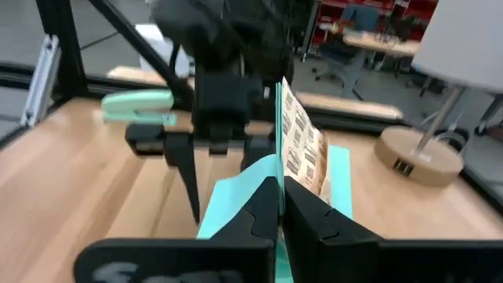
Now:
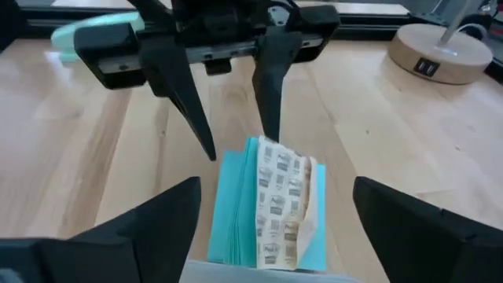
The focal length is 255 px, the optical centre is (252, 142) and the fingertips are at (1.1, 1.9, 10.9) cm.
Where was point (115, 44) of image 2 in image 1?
[150, 136]
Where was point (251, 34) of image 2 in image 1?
[243, 136]
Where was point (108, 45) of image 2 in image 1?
[145, 136]
